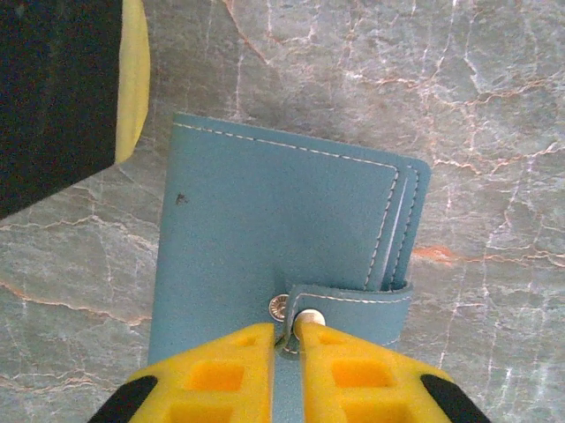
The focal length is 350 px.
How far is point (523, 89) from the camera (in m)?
0.109
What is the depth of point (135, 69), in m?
0.072
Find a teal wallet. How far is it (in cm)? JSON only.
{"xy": [274, 213], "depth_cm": 10.1}
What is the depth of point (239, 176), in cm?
9.9
